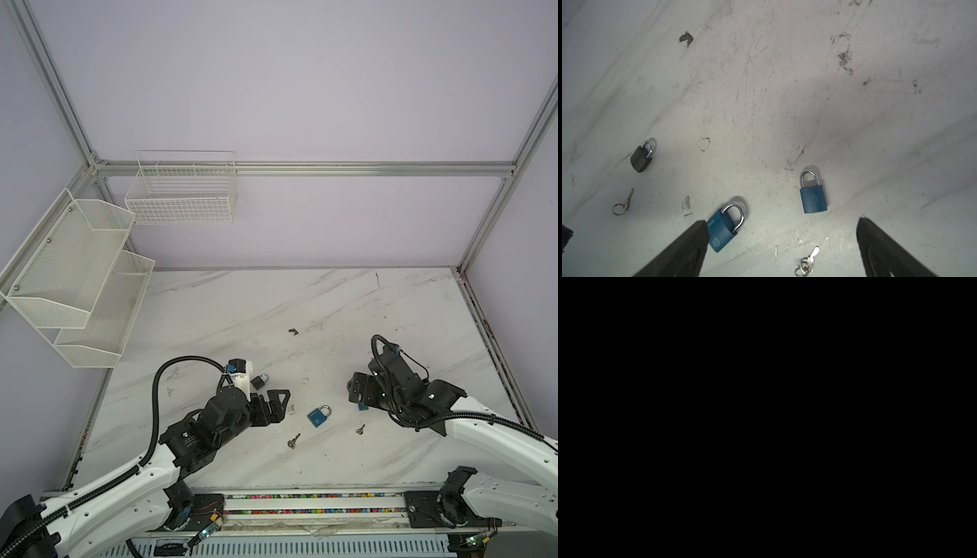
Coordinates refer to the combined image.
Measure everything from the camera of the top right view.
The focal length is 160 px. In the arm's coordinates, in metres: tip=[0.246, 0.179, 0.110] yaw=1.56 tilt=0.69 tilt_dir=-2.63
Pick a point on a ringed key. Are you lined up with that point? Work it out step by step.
Ringed key: at (807, 265)
Spot straight below the gripper: (808, 195)
Offset right in the picture ≈ -0.005 m
Offset up in the picture ≈ -0.073 m
Picture right, in the arm's axes = (cos(yaw), sin(yaw)) = (cos(1.56), sin(1.56)) = (0.011, 1.000)
Picture up, in the arm's axes = (-sin(yaw), cos(yaw)) = (-1.000, 0.011)
Move = offset right · picture right + offset up · picture up = -0.005 · (0.011, 1.000) + (-0.073) · (-1.000, 0.011) = (0.073, -0.006) m
New position = tip + move = (0.246, 0.179) + (0.073, -0.006) = (0.319, 0.173) m
Distance to move = √(0.073² + (-0.006)²) = 0.073 m
Lined up (within 0.02 m)? 0.073 ≥ 0.02, so no
